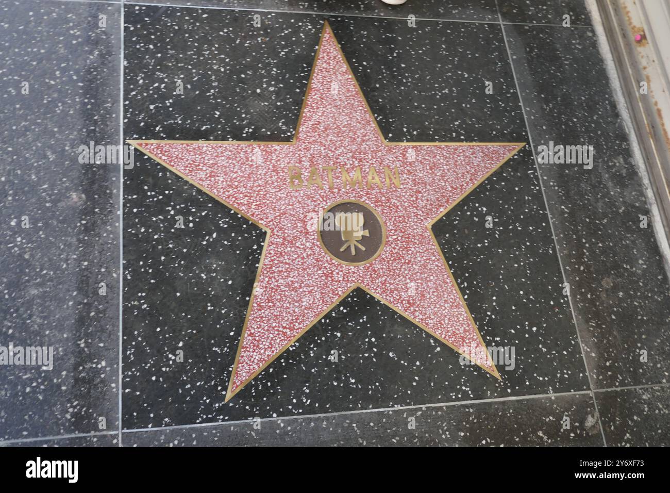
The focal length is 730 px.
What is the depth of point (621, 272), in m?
1.57
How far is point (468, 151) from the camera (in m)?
1.57
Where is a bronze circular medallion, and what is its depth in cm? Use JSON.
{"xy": [351, 232], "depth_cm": 147.5}
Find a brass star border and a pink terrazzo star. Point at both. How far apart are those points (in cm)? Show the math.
Brass star border: pixel (268, 232), depth ≈ 144.7 cm
Pink terrazzo star: pixel (295, 212), depth ≈ 146.7 cm
Difference in the image plane ≈ 6.7 cm
Depth difference = 146.7 - 144.7 = 2.0 cm
Straight-line distance = √(difference in the image plane² + depth difference²) = √(6.7² + 2.0²) = 7.0 cm
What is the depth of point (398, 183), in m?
1.52
